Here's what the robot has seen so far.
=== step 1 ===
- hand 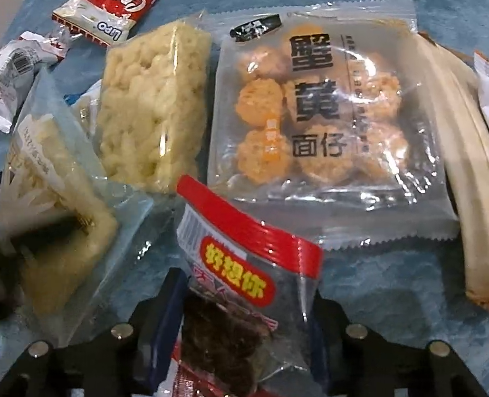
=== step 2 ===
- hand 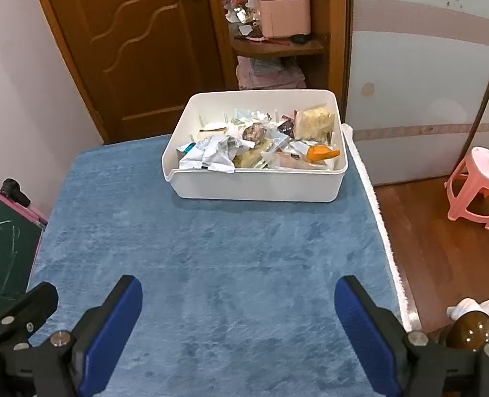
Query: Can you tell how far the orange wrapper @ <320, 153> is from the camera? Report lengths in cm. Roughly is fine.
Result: 47 cm.
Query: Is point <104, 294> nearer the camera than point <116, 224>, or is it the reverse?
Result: Point <104, 294>.
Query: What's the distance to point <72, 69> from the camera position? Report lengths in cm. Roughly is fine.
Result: 127 cm.
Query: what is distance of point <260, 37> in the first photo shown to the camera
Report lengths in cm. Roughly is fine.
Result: 11 cm.
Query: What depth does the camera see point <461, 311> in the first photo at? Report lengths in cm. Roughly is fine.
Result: 10 cm.
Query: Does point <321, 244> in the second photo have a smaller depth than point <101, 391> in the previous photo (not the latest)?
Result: No.
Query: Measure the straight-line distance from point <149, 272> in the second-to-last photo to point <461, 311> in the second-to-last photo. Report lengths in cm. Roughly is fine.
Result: 16 cm.
